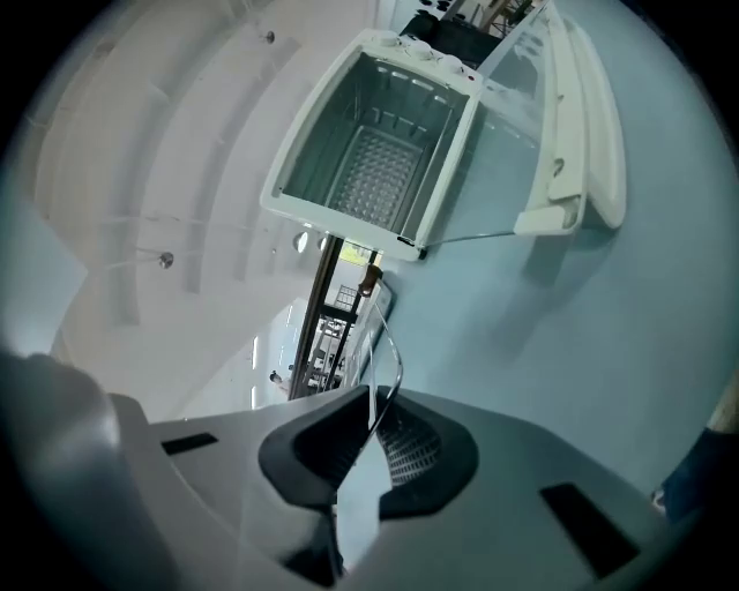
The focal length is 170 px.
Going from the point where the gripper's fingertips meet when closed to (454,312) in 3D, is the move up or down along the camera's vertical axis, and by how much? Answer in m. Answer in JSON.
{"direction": "up", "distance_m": 0.042}

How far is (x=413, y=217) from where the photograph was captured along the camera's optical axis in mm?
290

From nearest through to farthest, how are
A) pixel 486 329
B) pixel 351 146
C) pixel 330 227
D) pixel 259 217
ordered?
pixel 486 329 → pixel 330 227 → pixel 351 146 → pixel 259 217

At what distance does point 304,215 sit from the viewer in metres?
0.221

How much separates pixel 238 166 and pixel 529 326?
425.0 centimetres

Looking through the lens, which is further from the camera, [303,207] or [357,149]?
[357,149]

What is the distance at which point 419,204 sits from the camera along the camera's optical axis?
0.284 meters

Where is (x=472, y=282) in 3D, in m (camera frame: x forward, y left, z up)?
(0.157, -0.097, 0.019)

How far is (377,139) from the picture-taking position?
388mm

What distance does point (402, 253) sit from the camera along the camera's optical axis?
0.254 metres

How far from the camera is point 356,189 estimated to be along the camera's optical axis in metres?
0.430

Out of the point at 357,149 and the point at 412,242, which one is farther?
the point at 357,149

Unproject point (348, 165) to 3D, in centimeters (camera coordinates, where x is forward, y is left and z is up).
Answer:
(40.6, 6.9, 37.3)

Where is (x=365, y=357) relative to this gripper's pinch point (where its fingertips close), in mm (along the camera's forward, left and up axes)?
(329, 13, -90)

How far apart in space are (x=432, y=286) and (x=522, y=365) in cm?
16.0

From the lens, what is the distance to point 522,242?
10.8 cm

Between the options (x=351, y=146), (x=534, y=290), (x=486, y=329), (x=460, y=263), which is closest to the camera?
(x=534, y=290)

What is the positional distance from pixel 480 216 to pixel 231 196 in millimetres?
4135

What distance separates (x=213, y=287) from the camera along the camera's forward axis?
9.628ft

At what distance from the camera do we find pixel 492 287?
5.10 inches

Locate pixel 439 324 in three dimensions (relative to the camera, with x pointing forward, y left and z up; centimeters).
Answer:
(19.0, -7.5, -2.7)

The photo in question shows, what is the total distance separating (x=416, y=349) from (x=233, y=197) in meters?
4.180

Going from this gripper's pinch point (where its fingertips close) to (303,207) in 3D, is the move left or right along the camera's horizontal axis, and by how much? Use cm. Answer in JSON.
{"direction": "left", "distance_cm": 9.2}

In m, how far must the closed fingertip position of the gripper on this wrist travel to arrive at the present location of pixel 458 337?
0.101

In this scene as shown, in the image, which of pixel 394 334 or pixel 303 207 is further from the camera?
pixel 394 334

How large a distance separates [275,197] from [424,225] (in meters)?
0.219

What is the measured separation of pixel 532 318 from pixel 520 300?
0.057ft
